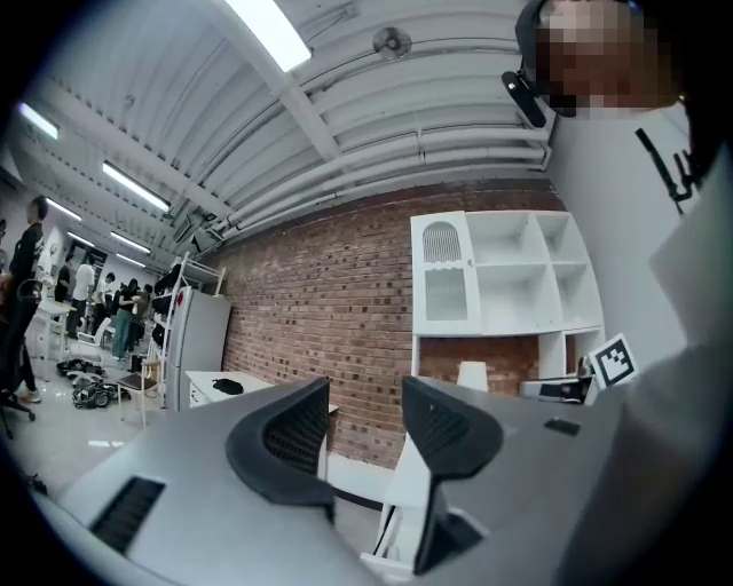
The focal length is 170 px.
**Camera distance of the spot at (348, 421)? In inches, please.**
Looks like 40.6 inches.

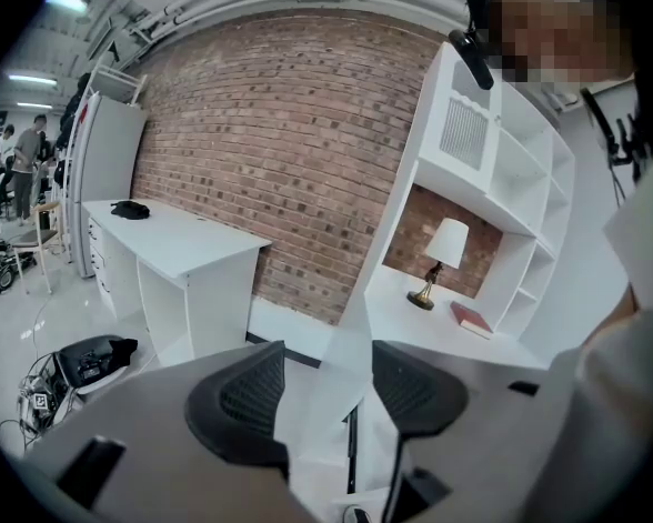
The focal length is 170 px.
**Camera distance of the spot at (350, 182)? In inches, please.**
Looks like 31.8 inches.

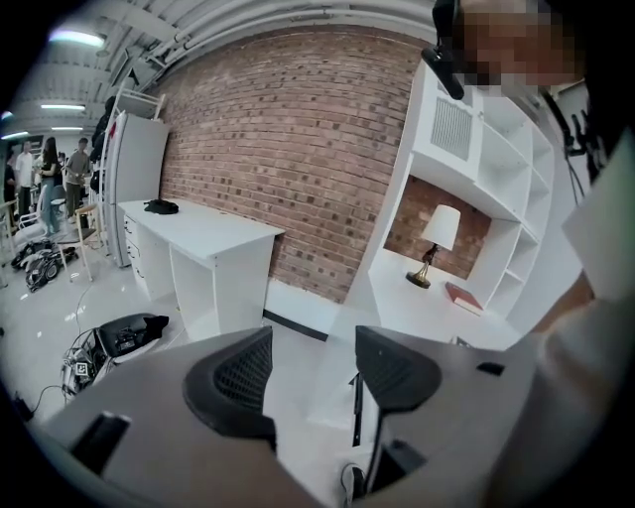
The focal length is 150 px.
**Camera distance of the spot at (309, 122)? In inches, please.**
Looks like 29.7 inches.

